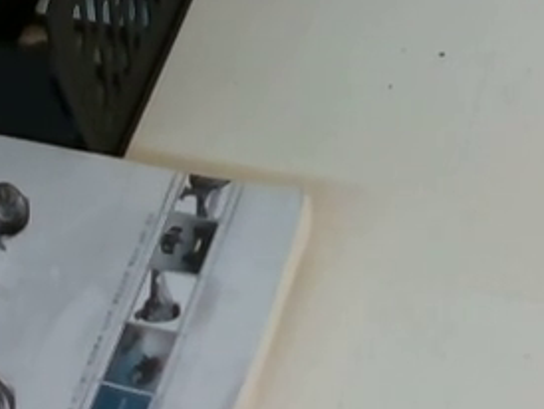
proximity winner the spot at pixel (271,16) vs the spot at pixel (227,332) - the spot at pixel (227,332)
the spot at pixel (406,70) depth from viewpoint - 53.8 cm
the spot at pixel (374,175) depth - 50.9 cm
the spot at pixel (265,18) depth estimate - 56.4 cm
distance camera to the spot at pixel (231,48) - 55.7 cm
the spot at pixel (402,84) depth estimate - 53.4 cm
